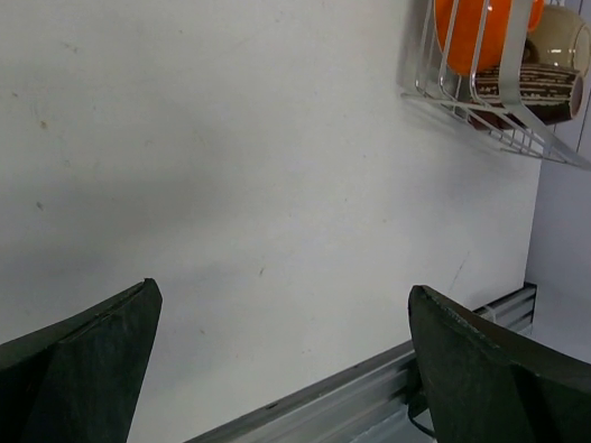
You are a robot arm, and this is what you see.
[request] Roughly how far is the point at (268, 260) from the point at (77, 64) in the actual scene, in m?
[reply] 0.170
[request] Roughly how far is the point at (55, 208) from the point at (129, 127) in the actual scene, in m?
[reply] 0.056
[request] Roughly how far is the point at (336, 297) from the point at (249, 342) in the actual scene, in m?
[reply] 0.095
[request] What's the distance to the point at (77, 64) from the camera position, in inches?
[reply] 8.5
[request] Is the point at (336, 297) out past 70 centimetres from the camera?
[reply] No.
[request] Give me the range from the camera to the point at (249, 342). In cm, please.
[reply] 31.7
